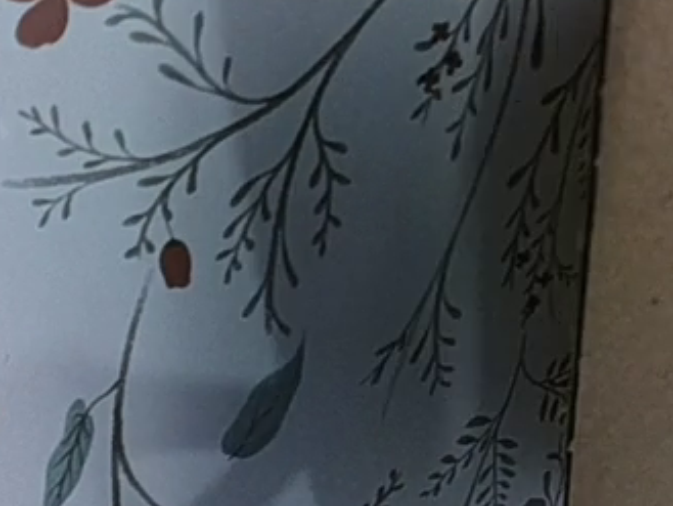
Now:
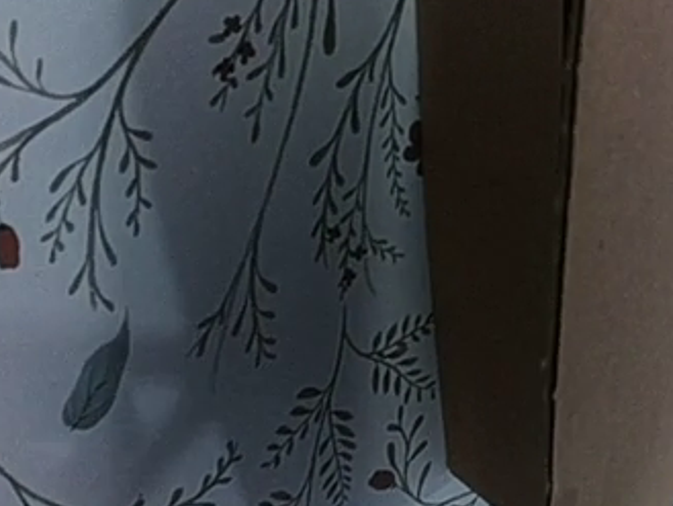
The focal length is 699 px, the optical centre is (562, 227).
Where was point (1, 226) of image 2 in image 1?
[171, 241]
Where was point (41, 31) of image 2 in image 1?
[231, 26]
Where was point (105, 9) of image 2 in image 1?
[304, 6]
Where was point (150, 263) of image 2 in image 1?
[333, 285]
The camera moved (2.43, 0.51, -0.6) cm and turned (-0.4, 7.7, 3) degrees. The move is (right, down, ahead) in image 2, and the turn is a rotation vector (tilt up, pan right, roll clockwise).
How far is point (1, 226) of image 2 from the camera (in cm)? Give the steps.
Same point in image 1: (171, 241)
Lens distortion: too large to triangulate
Depth by eye ≈ 9.4 cm
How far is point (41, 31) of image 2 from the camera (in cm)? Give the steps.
Same point in image 1: (231, 26)
Lens distortion: too large to triangulate
Depth by eye ≈ 9.1 cm
